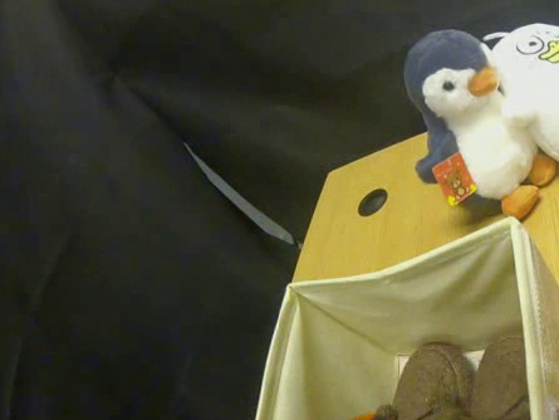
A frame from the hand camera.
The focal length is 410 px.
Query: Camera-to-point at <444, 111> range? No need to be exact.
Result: Looks like 0.37m.
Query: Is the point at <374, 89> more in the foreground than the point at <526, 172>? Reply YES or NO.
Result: NO
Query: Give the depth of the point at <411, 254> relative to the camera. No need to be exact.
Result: That's 0.49m.
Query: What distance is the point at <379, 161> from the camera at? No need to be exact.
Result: The camera is 0.70m from the point at <379, 161>.
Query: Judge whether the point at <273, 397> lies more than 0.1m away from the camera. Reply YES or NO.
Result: YES
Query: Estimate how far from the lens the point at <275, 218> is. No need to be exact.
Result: The camera is 1.05m from the point at <275, 218>.
